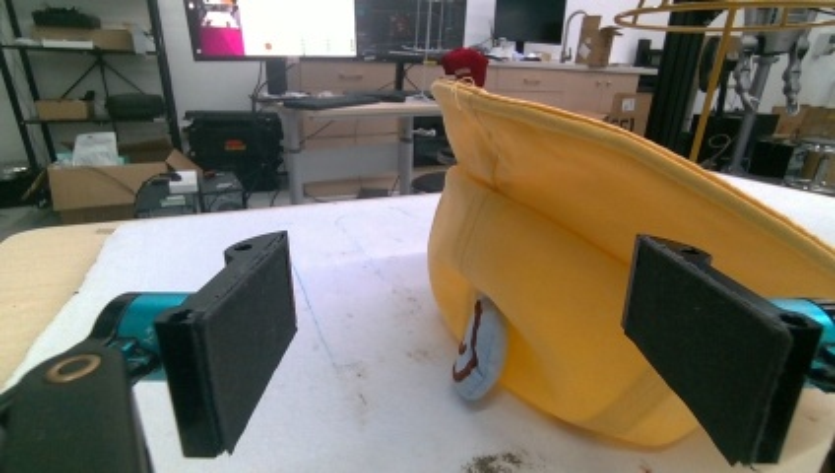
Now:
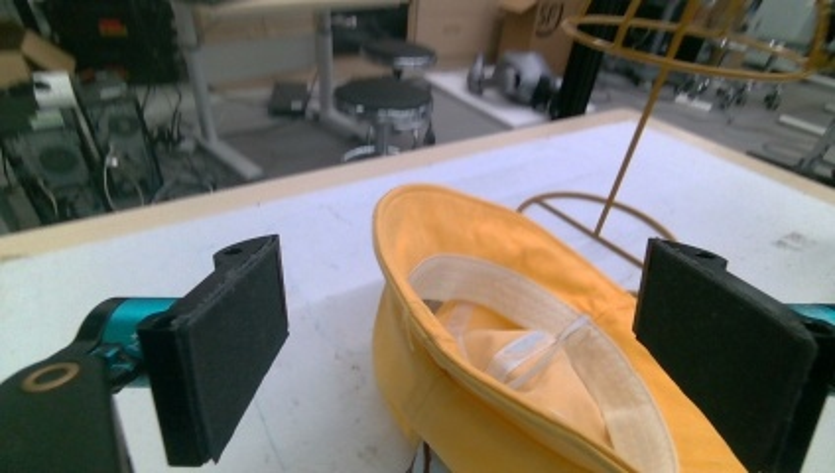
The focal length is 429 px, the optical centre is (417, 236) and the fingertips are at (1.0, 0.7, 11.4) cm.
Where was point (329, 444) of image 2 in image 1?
[380, 345]
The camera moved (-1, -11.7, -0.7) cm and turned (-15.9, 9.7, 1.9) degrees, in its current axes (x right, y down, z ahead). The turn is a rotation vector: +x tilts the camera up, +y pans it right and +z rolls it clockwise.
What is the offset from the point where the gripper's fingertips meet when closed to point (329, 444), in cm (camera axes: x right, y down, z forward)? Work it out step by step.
Same point in image 1: (380, 345)
Lens distortion: small
With the camera's turn undone = (380, 345) rotated by (15.9, -9.7, -1.9) degrees = (309, 227)
Disparity in y = 227 - 444 = -217 px
Pixels from centre = 227 - 236 = -9 px
Depth = (focal length * move down - pixels from centre * move ahead) / disparity = (429 * (-11.7) - (-9) * (-0.7)) / (-217) = (-5019.3 - 6.3) / (-217) = -5025.6 / (-217) = 23.2 cm
Right of the camera = (x - centre x) * depth / focal length = (329 - 417) * 23.2 / 429 = -4.8 cm
Down from the camera = (y - centre y) * depth / focal length = (444 - 236) * 23.2 / 429 = 11.2 cm
Offset = (right, down, depth) - fingertips = (-4.8, 11.2, 23.2) - (1.0, 0.7, 11.4) = (-5.8, 10.5, 11.8) cm
Between the fingers? no
